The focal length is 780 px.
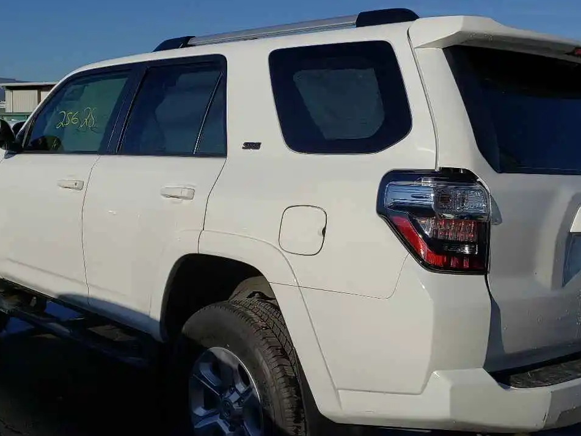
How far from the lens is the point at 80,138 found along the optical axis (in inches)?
180

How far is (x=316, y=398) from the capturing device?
2860mm

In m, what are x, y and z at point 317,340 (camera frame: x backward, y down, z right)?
(-2.85, 0.45, 0.10)

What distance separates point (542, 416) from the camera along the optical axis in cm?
265

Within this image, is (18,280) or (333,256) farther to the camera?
(18,280)

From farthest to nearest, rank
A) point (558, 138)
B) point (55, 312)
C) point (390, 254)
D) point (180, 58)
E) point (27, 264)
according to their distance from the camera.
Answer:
1. point (55, 312)
2. point (27, 264)
3. point (180, 58)
4. point (558, 138)
5. point (390, 254)

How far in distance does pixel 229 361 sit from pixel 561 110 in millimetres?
1749

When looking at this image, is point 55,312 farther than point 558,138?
Yes

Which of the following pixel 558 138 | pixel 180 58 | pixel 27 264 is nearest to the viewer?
pixel 558 138

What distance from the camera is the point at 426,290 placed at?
2.54 metres

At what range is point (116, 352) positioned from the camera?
13.1ft

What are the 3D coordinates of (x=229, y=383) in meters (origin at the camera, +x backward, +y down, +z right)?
(-3.34, 0.71, -0.26)

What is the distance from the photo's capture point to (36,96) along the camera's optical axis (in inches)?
1243

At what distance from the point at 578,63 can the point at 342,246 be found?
145cm

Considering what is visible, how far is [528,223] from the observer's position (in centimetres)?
271

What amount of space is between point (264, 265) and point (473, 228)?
854 mm

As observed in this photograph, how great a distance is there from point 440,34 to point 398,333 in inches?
42.8

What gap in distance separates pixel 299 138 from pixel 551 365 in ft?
4.33

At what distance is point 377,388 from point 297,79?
53.5 inches

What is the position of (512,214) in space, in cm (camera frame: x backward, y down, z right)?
(-267, -1, 77)

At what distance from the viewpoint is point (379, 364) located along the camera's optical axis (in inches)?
105

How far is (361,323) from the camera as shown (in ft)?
8.83

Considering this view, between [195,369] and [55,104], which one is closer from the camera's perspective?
[195,369]
